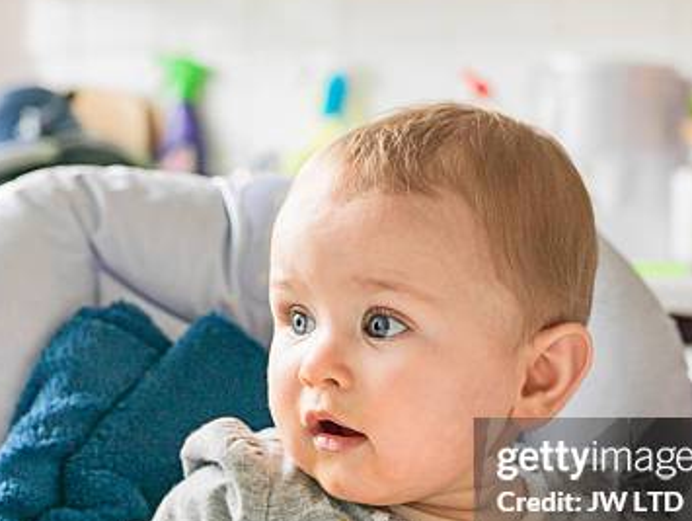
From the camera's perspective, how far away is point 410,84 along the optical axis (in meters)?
2.37

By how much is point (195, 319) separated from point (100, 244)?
0.29ft

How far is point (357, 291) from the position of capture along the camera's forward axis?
0.72 metres

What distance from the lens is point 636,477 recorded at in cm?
72

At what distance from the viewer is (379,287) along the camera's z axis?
0.72 meters

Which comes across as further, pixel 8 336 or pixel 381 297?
pixel 8 336

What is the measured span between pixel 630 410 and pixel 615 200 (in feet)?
3.72

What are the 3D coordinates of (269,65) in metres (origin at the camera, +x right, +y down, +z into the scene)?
(-0.13, -0.34, 2.50)

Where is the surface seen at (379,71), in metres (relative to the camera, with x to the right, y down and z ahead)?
(0.06, -0.32, 2.40)

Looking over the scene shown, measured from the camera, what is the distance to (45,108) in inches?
94.6

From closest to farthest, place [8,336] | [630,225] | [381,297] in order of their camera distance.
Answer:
[381,297] < [8,336] < [630,225]

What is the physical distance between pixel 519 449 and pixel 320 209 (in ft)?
0.60

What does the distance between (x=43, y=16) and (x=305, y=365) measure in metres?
2.16

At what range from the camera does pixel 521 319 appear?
0.75 meters

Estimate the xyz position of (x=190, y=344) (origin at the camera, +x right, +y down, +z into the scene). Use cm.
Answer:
(-11, 6, 102)

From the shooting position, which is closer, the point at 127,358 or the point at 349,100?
the point at 127,358

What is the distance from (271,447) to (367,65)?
65.4 inches

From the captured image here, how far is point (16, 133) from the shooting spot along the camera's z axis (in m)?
2.36

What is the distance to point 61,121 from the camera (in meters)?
2.41

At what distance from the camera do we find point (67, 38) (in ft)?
8.87

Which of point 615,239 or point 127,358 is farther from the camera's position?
point 615,239

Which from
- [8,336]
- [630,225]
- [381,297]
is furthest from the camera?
[630,225]

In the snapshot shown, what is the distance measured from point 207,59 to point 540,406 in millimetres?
1858
